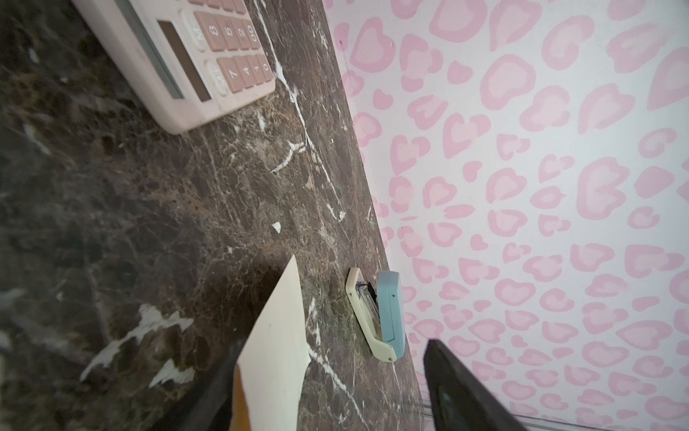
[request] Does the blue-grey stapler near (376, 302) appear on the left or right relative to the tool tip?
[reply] right
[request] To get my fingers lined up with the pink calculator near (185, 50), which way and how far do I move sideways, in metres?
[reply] 0.072 metres left
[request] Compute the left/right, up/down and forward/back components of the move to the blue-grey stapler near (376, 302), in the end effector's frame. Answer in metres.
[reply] 0.058 metres right, 0.154 metres down and 0.176 metres forward
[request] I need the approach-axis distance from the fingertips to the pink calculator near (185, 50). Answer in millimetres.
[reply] 79 millimetres
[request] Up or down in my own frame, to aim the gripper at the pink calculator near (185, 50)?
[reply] up
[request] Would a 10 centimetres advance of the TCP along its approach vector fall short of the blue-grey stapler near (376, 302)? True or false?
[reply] true
